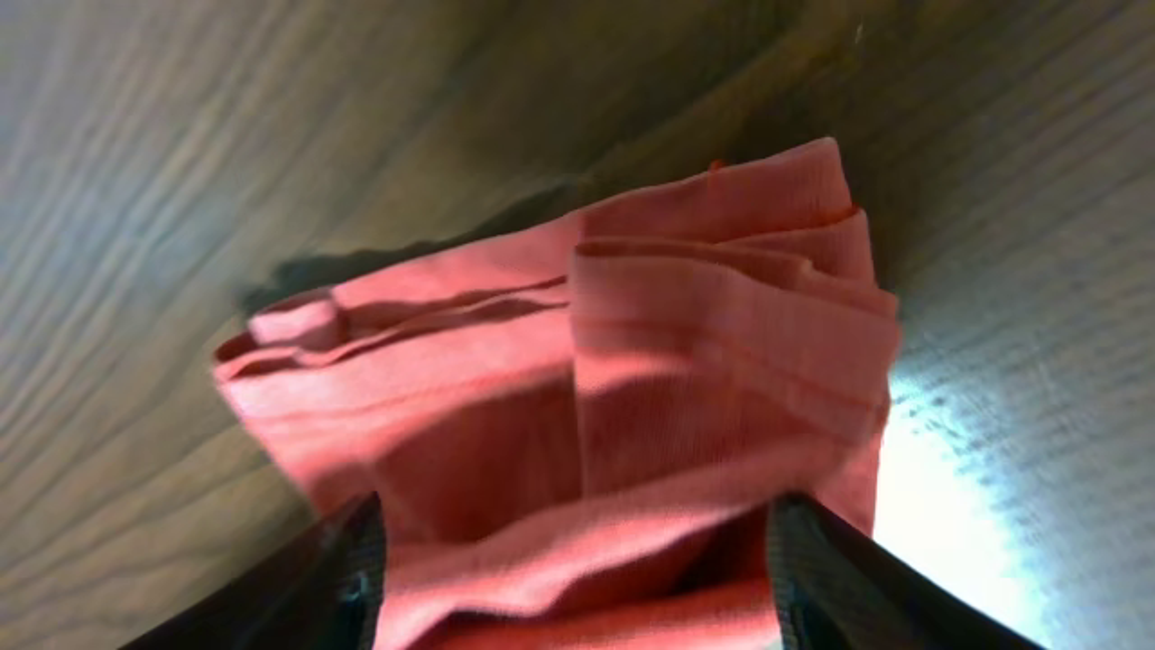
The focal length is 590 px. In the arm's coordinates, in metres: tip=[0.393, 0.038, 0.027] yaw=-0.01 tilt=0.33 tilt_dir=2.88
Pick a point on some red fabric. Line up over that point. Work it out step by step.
Red fabric: at (587, 380)
Where the gripper would land: (590, 497)
Gap right in the picture ≈ -0.004 m
Gap up in the picture ≈ 0.017 m
Picture right, in the arm's axes = (cos(yaw), sin(yaw)) = (cos(-0.01), sin(-0.01)) = (1.000, -0.010)
Picture up, in the arm's axes = (-sin(yaw), cos(yaw)) = (0.010, 1.000)
Move = gap right × picture right + gap up × picture up = -0.004 × (1.000, -0.010) + 0.017 × (0.010, 1.000) = (-0.004, 0.017) m
Goal = tip + move = (0.393, 0.038) + (-0.004, 0.017) = (0.389, 0.055) m
Length of the move = √((-0.004)² + 0.017²) = 0.017 m
Lined up before moving (within 0.02 m)? 0.017 < 0.02, so yes
